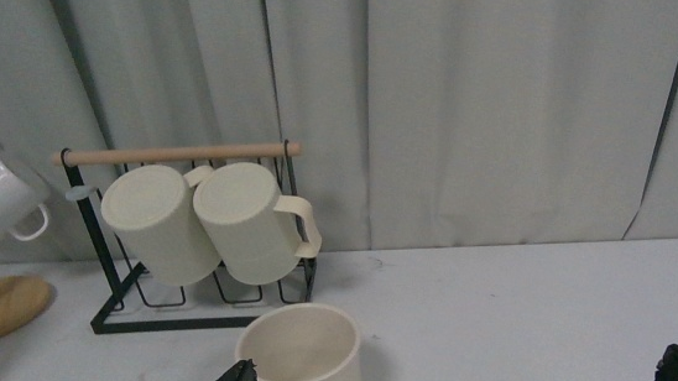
Is the small white mug near (146, 205) still farther away than 770 mm along the line the tool tip is pointing? -> nope
How far forward along the tool axis does the cup near (303, 345) sit relative to the gripper's fingertips? -> approx. 258 mm
left or right of the gripper, the small white mug near (146, 205)? -> left
